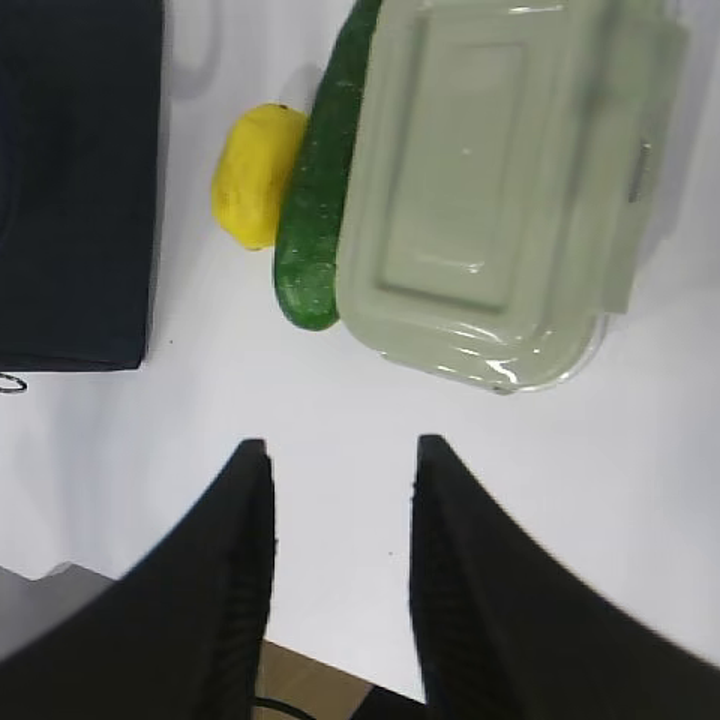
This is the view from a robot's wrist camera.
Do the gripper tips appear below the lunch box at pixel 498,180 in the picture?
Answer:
Yes.
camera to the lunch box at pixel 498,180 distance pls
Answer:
About 0.230 m.
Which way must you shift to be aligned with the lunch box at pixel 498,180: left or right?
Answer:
I'd say right.
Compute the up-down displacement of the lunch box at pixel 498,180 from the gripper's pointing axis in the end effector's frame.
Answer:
Looks like 0.021 m up.
